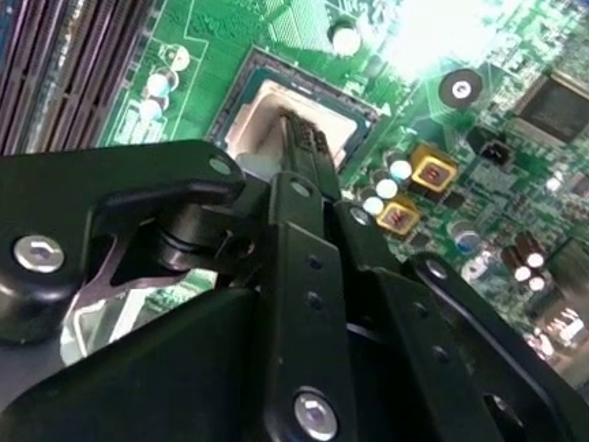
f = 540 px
Give me the range from the camera to the spot at pixel (63, 276). -> Depth: 6.7 cm.
How far into the scene is the spot at pixel (488, 292), counting from the camera? -> The depth is 20.4 cm.
Given the spot at pixel (113, 362) and the spot at pixel (562, 280), return the one farther from the camera. -> Looks like the spot at pixel (562, 280).
Give me the direct distance from the spot at pixel (67, 268) to the spot at pixel (113, 362). -> Around 1.4 cm.
is the spot at pixel (584, 293) behind the spot at pixel (67, 268) depth-wise -> yes
Taking depth into account, what's the distance between the spot at pixel (190, 161) and the spot at pixel (584, 293)? -> roughly 13.7 cm
What's the straight distance from the spot at pixel (488, 292) over to the spot at pixel (562, 280)? -> I get 2.6 cm.
